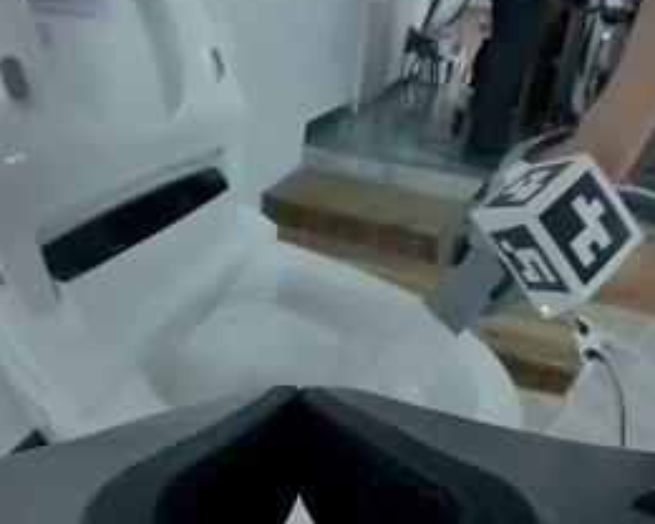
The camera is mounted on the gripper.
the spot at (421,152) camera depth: 169 cm
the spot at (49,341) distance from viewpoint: 31 cm
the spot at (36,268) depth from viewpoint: 28 cm
